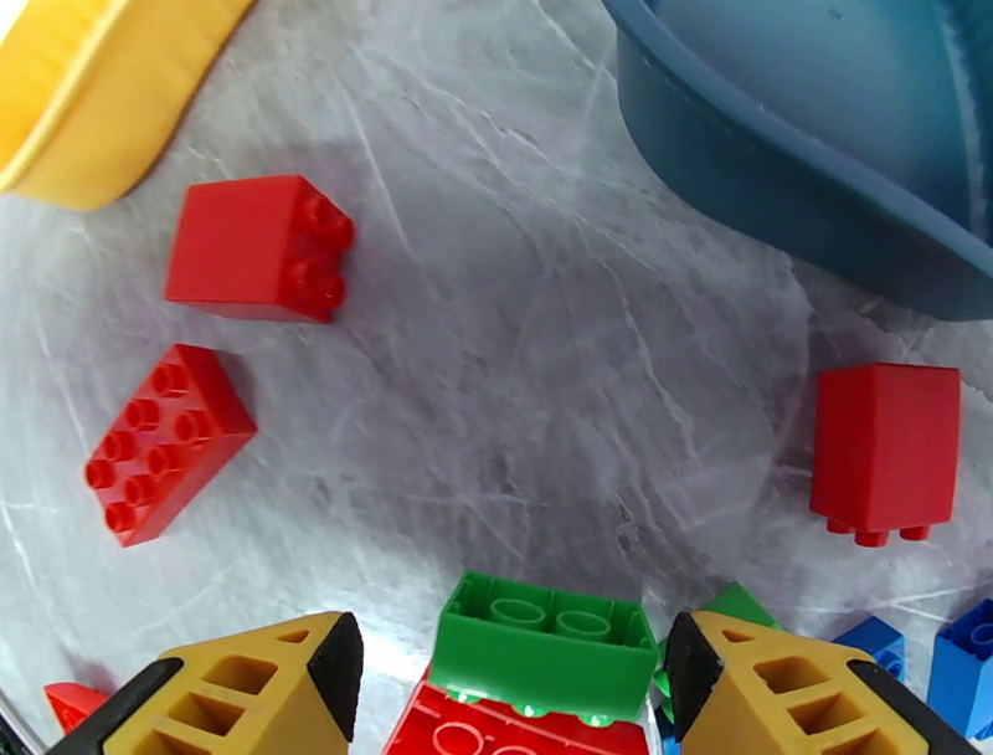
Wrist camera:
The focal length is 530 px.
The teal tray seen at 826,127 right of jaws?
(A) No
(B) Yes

B

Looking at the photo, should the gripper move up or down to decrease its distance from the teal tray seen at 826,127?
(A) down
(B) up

B

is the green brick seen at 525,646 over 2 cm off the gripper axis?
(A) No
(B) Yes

A

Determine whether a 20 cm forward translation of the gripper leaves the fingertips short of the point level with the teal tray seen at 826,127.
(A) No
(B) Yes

A

